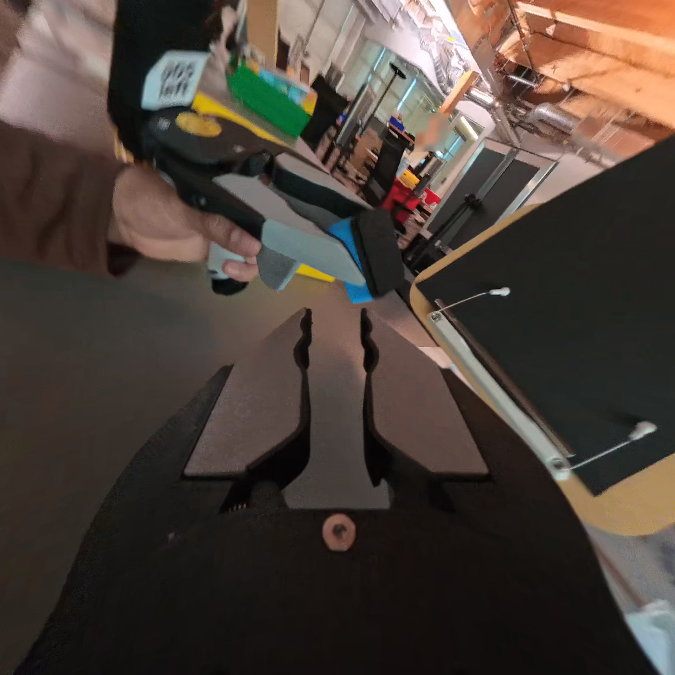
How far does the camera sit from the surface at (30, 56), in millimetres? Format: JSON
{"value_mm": 395}
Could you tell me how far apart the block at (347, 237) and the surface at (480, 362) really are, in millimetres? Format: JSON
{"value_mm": 250}
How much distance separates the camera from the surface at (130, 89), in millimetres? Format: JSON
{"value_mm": 157}
